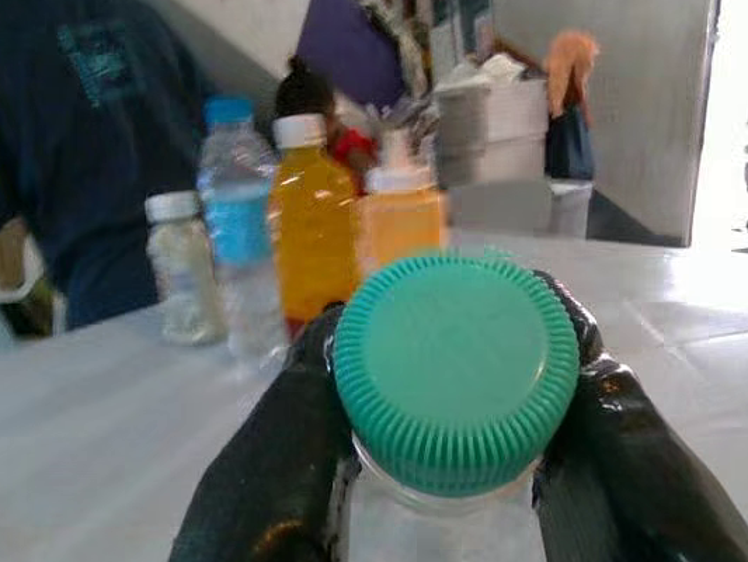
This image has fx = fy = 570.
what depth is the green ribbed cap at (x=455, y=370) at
Maybe 0.071 m.
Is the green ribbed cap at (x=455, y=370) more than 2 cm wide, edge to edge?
Yes.
